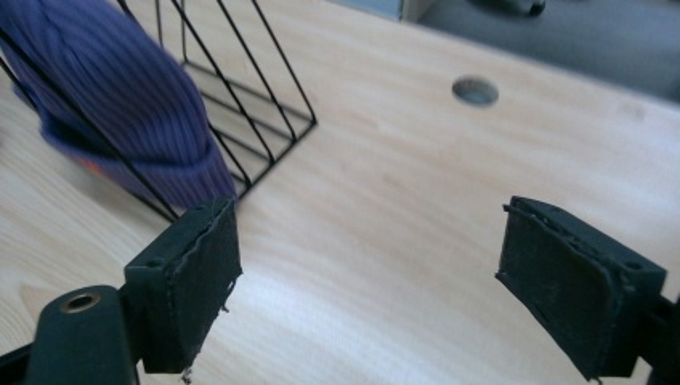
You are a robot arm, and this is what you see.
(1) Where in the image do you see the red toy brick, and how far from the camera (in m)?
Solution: This photo doesn't show any red toy brick.
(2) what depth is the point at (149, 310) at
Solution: 0.064 m
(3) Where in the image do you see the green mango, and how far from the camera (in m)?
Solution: I can't see the green mango here.
